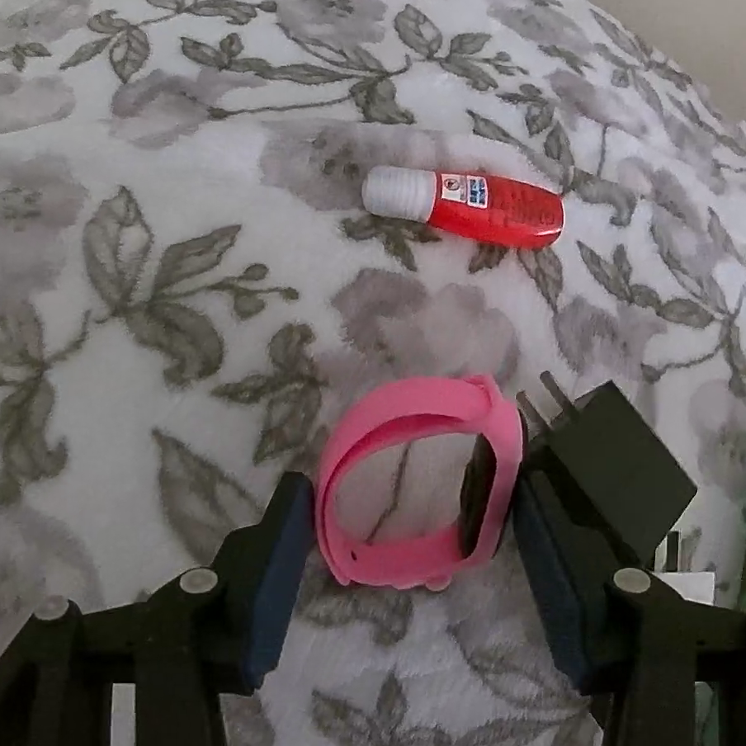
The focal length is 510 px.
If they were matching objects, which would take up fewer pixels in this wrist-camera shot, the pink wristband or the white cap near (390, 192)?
The white cap.
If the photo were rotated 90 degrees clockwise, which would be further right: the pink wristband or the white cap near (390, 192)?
The white cap.
